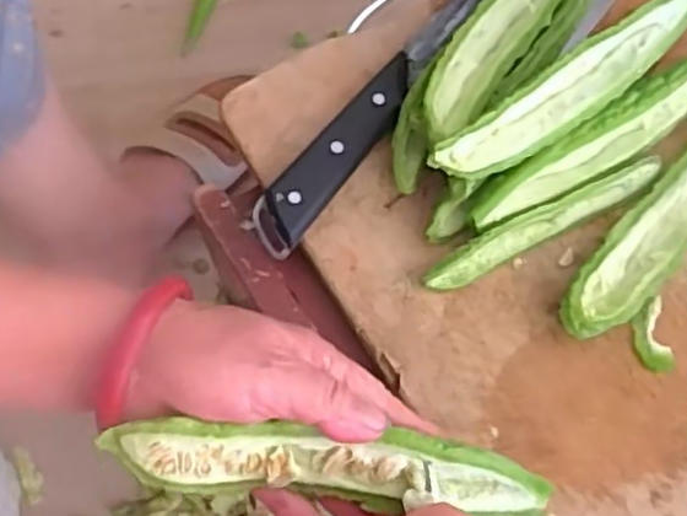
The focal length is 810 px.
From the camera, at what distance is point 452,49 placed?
452 mm

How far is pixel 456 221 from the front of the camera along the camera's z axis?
46.7 centimetres

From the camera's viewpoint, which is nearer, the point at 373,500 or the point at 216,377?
the point at 216,377

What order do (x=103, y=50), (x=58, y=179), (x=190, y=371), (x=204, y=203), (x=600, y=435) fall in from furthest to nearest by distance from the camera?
1. (x=103, y=50)
2. (x=58, y=179)
3. (x=204, y=203)
4. (x=600, y=435)
5. (x=190, y=371)

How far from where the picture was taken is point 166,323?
0.323 meters

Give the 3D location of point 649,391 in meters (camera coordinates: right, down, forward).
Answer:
(0.164, 0.071, 0.441)

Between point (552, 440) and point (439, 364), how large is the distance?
7.1 cm

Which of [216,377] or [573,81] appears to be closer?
[216,377]

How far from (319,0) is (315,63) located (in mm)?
333

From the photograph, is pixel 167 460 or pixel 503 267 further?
pixel 503 267

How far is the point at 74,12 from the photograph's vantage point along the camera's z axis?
31.03 inches

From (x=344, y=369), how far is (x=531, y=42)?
0.240 meters

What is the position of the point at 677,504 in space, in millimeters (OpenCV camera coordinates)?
(171, 126, 423)

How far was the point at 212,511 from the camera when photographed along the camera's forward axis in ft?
2.037

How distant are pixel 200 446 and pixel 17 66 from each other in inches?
10.09

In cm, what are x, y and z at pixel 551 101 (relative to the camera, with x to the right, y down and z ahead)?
(11.2, -8.4, 44.0)

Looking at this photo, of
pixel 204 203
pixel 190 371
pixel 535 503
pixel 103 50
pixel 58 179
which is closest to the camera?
pixel 190 371

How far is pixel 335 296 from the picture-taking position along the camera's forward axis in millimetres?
461

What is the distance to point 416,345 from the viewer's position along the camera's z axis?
44.8cm

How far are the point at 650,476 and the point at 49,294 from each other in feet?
1.023

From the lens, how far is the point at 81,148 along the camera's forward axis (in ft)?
1.949

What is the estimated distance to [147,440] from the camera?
317mm

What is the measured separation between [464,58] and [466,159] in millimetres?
71
